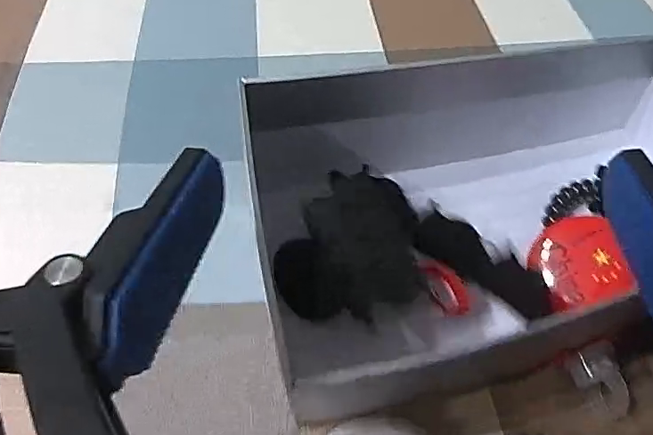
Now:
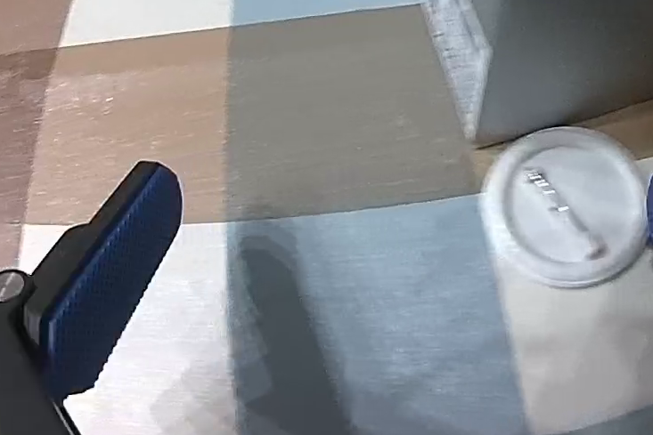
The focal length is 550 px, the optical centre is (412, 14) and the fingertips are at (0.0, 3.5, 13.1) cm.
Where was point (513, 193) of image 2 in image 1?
out of view
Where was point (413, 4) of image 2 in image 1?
[258, 300]
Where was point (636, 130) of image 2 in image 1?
[446, 416]
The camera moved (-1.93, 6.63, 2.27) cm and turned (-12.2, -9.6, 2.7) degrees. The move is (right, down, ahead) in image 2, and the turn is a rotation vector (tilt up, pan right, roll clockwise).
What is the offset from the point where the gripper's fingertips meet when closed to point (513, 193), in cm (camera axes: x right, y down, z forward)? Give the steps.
Match in image 1: out of view, so can't triangulate
Estimated depth ~ 12.8 cm
Right of the camera ~ 2.5 cm
Down from the camera ~ 4.4 cm
From the fingertips = (right, down, depth) - fingertips = (2.5, 4.4, 12.8) - (0.0, 3.5, 13.1) = (2.5, 0.9, -0.3) cm
Between the fingers? maybe
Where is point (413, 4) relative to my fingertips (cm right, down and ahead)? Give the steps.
Match in image 1: (258, 300)
Lens distortion: too large to triangulate
Estimated depth ~ 16.8 cm
Right of the camera = (x - centre x) * depth / focal length = (413 - 412) * 16.8 / 550 = 0.0 cm
Down from the camera = (y - centre y) * depth / focal length = (4 - 14) * 16.8 / 550 = -0.3 cm
From the fingertips = (right, down, depth) - fingertips = (0.0, -0.3, 16.8) - (0.0, 3.5, 13.1) = (0.0, -3.8, 3.7) cm
Between the fingers? no
